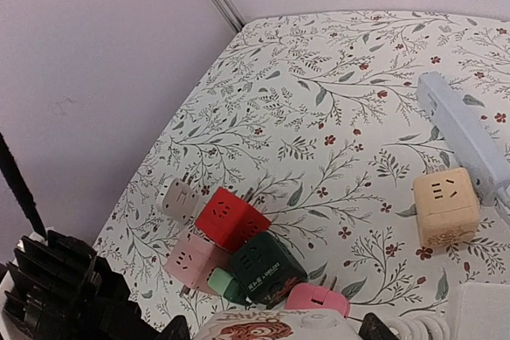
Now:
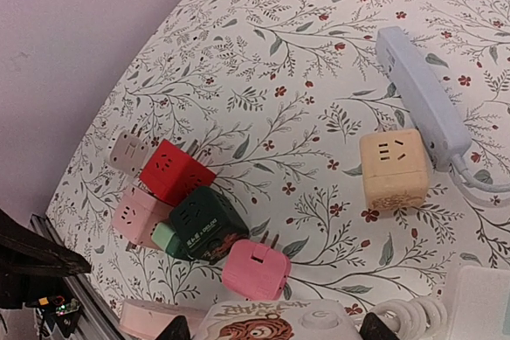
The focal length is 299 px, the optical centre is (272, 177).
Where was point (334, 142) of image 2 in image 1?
[385, 187]
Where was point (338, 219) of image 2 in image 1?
[394, 259]
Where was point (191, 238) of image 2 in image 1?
[253, 282]
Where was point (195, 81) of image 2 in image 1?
[243, 132]
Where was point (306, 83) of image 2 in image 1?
[354, 131]
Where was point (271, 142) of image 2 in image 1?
[324, 189]
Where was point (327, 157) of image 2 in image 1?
[380, 201]
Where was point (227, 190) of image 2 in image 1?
[283, 237]
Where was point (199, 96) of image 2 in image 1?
[249, 146]
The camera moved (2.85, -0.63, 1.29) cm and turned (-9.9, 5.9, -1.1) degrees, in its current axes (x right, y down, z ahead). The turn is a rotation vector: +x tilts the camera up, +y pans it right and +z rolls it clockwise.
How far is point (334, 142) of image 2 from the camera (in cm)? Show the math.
Same point in image 1: (385, 187)
Lens distortion: too large to triangulate
Depth by eye: about 32.6 cm
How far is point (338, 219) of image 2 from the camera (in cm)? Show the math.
Same point in image 1: (394, 259)
Lens distortion: too large to triangulate
Depth by eye: about 29.4 cm
